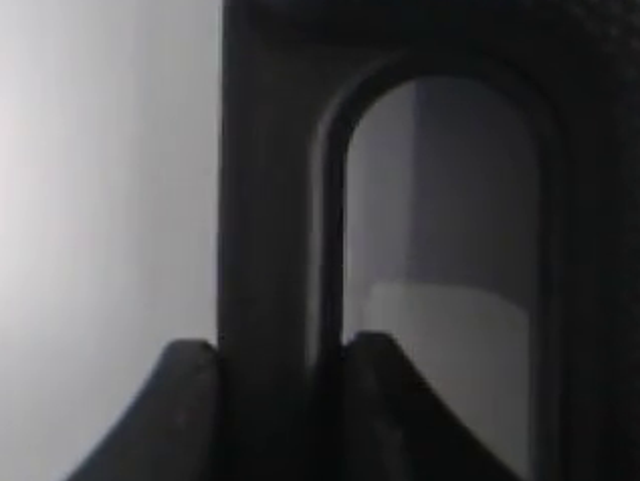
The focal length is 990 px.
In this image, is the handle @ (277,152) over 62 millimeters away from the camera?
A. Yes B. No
A. Yes
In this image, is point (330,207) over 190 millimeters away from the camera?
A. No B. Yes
A. No
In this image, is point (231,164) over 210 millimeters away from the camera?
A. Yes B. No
B. No
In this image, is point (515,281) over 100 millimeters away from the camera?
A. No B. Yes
B. Yes
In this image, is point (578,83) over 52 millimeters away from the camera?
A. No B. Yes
B. Yes
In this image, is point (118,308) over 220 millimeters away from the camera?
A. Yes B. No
B. No
